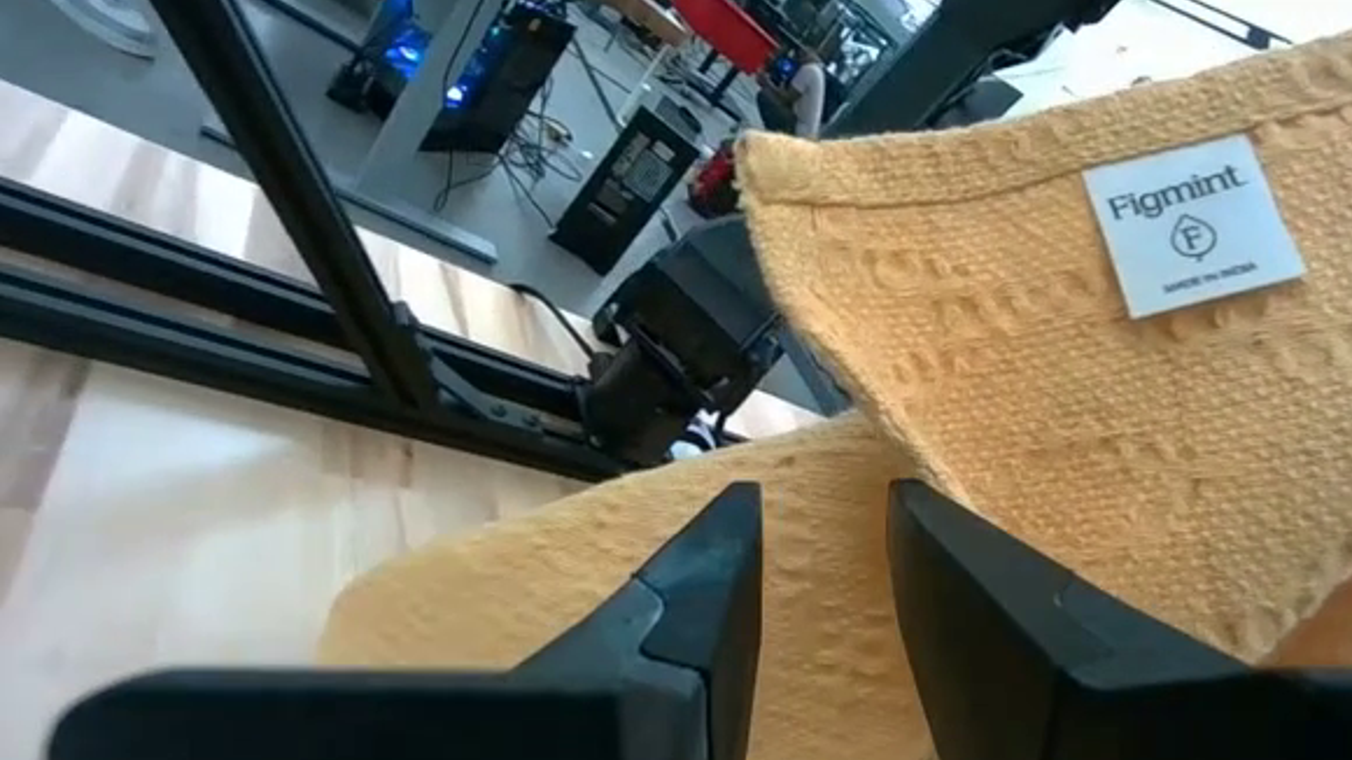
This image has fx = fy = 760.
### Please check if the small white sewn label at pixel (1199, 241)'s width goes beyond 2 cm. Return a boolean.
True

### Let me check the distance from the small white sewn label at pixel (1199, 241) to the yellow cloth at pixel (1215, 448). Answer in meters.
0.036

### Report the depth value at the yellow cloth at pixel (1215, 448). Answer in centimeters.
12.6

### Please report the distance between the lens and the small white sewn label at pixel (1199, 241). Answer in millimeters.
130

